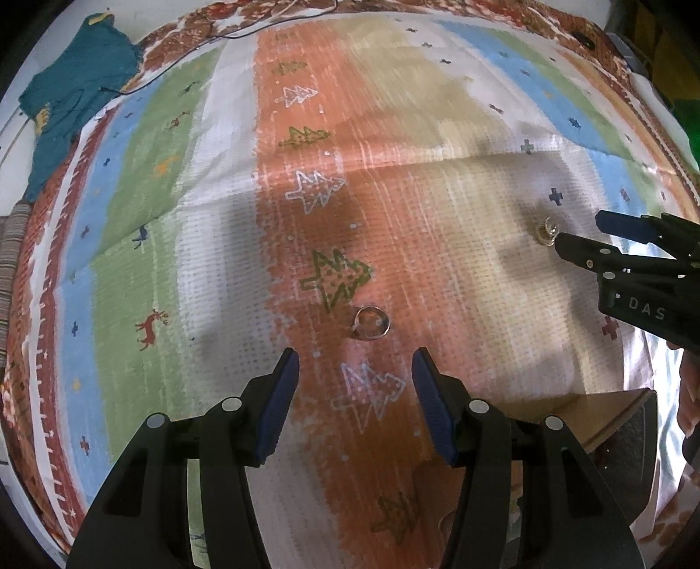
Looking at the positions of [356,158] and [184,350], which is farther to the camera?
[356,158]

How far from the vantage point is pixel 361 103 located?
0.204m

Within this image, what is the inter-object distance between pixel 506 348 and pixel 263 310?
0.148m

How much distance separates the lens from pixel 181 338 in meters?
0.145

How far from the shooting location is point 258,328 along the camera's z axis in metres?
0.145

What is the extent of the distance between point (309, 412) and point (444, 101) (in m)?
0.278

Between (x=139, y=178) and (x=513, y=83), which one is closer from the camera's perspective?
(x=139, y=178)

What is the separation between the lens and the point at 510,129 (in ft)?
0.618

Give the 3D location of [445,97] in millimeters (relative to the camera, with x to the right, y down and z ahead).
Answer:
(88, -187, 204)

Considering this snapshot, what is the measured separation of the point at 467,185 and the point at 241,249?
0.163m

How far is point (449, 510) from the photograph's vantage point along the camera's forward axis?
110mm

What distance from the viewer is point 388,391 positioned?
0.137 m

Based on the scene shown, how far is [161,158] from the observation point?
197mm

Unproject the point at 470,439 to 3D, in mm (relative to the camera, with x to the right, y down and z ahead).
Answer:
(34, 45, 66)

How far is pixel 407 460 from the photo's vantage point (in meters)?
0.126

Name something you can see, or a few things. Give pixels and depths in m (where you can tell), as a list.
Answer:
- striped woven cloth [394, 175]: 0.177 m
- silver ring [372, 323]

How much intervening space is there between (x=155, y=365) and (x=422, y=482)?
18.4 cm
